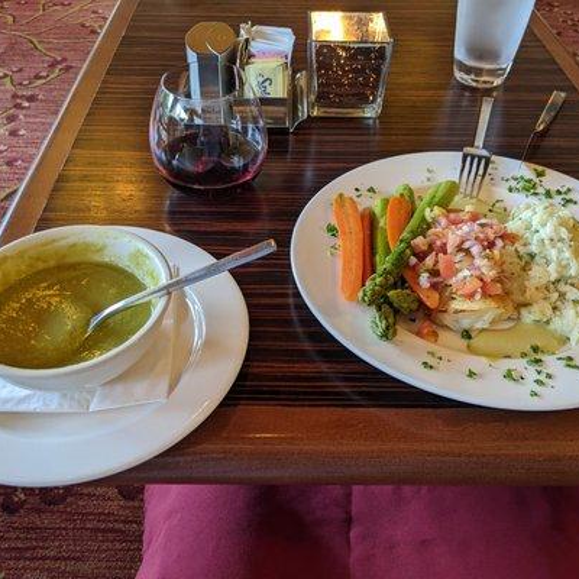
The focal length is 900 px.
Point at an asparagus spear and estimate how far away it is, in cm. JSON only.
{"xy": [404, 243], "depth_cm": 68.2}
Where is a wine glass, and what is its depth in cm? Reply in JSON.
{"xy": [207, 130], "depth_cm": 75.6}
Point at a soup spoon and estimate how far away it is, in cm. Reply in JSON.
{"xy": [184, 281], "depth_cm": 59.5}
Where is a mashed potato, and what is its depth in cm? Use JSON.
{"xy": [553, 271], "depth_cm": 65.1}
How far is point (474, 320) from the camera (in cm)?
64.4
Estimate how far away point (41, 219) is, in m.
0.746
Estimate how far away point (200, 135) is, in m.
0.758
